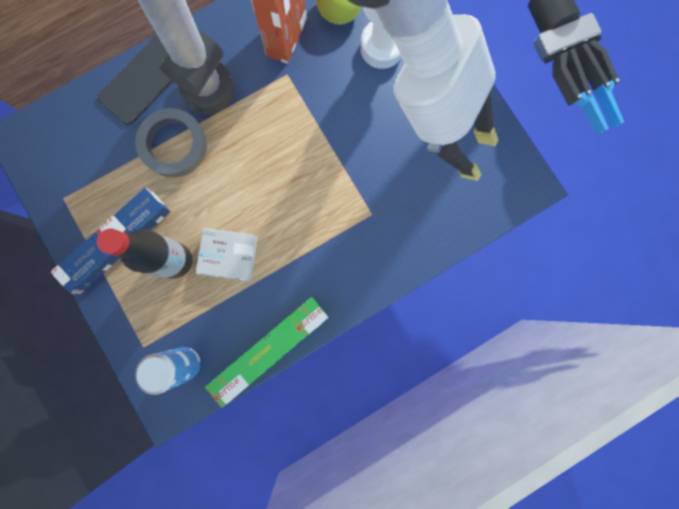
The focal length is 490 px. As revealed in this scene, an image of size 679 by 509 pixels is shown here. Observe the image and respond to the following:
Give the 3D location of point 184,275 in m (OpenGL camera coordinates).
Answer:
(-0.252, -0.034, -0.799)

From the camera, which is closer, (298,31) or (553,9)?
(553,9)

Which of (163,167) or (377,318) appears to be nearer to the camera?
(163,167)

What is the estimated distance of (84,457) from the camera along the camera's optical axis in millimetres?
889

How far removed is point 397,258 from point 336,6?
41.8 cm

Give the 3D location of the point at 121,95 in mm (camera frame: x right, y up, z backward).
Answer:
(-367, 267, -829)

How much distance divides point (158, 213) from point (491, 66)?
55.8 cm

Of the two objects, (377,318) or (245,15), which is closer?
(245,15)

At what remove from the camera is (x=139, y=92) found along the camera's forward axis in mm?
830

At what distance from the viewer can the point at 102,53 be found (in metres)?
1.046

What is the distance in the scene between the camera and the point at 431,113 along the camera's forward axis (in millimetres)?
400

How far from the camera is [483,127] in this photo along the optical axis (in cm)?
50.5

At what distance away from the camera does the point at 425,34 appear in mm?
357

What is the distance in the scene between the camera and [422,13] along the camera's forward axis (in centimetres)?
34.1

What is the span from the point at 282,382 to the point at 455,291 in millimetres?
558

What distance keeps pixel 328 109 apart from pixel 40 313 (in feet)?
2.377

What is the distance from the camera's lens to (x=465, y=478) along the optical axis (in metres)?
0.703

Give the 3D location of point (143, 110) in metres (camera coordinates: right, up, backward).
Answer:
(-0.330, 0.242, -0.830)

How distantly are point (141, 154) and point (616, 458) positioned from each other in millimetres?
1436

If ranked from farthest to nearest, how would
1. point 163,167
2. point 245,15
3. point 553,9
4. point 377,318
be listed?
point 377,318, point 245,15, point 163,167, point 553,9

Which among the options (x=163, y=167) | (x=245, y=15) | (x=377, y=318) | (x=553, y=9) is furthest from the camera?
(x=377, y=318)

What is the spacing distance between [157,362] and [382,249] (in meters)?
0.381

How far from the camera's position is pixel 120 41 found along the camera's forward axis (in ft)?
3.427
